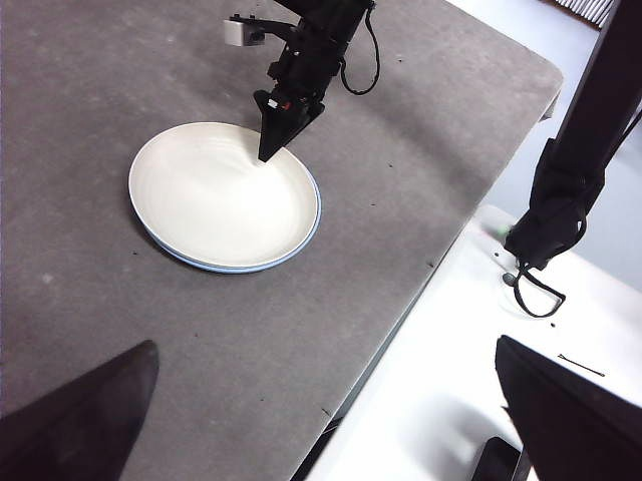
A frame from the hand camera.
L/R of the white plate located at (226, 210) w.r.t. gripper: left
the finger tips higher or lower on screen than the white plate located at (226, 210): lower
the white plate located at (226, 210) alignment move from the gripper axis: left: 11.8 cm and down: 7.9 cm
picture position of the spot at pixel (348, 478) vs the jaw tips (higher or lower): lower
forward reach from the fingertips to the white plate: 39.5 cm
